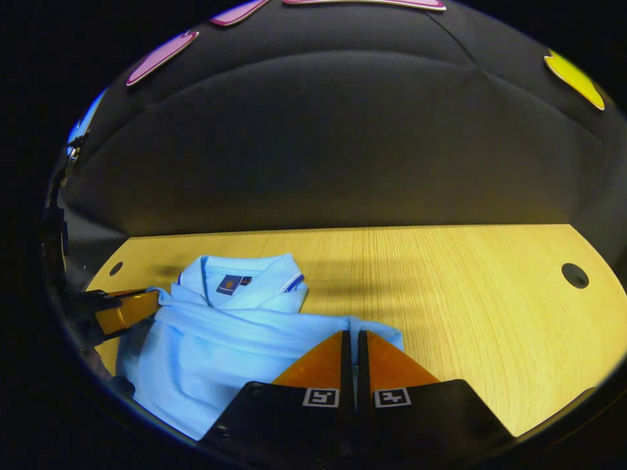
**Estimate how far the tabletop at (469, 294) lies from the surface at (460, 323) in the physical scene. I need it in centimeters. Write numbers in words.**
Four centimetres

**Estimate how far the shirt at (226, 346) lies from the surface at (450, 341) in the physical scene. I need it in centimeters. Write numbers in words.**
Nineteen centimetres

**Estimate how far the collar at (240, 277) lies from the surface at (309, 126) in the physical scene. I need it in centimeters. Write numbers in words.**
Twenty centimetres

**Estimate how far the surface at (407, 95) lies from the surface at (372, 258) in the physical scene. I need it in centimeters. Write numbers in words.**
Nineteen centimetres

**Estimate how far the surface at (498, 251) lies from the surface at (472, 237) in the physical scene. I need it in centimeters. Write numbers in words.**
Four centimetres

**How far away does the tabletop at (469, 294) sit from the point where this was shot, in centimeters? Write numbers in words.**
Fifteen centimetres

